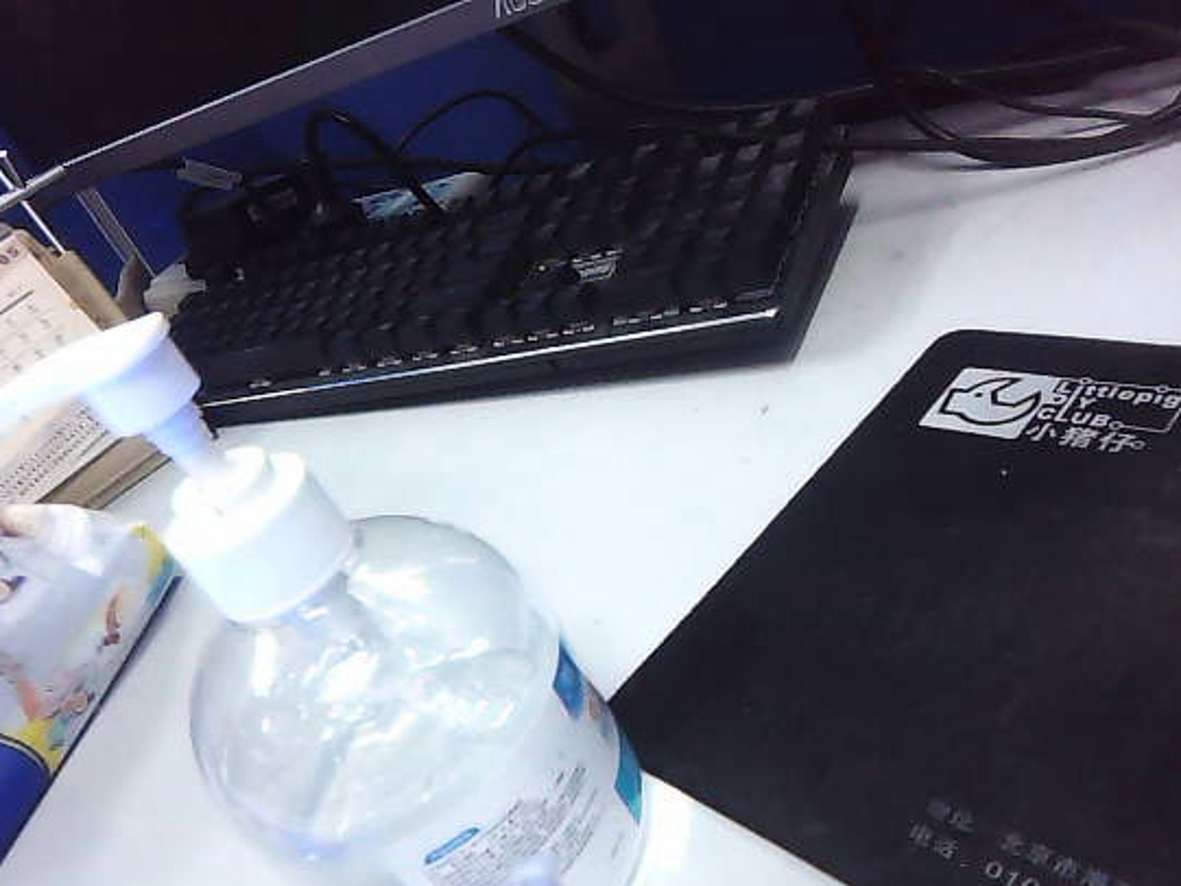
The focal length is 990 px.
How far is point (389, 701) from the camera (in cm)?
19.6
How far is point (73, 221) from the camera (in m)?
0.788
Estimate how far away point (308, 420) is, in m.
0.531
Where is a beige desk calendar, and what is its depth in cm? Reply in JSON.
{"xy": [5, 304], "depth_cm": 51.6}
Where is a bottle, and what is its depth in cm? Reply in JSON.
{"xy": [404, 732], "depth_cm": 19.5}
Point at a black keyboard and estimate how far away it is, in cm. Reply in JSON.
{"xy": [675, 252], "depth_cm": 40.4}
